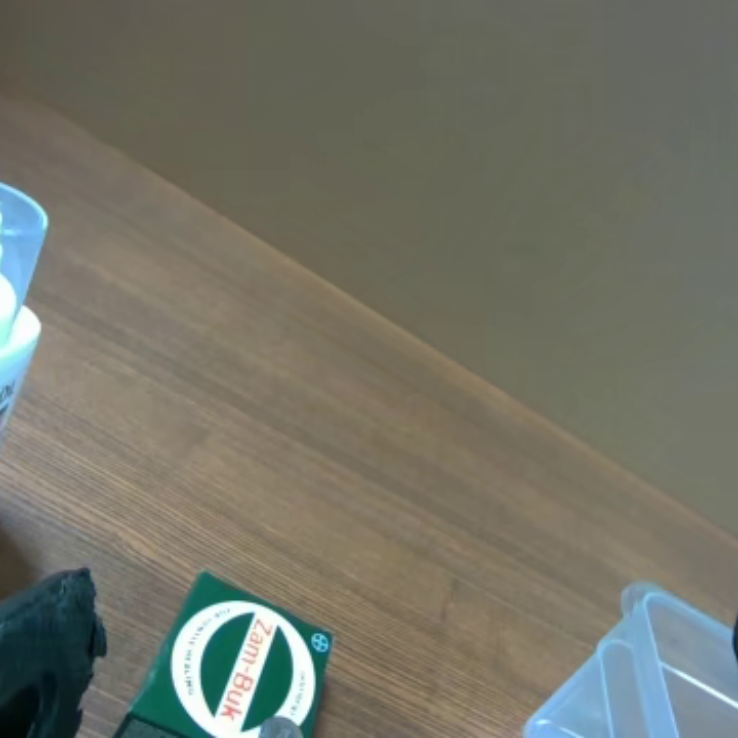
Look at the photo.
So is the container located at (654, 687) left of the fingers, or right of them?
right
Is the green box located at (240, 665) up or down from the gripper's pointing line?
down
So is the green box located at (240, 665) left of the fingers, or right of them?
left
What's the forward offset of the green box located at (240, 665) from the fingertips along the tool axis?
0.097 m
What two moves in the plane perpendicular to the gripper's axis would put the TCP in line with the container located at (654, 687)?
0.086 m right, 0.139 m down
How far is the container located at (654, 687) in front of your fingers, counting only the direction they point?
0.096 m
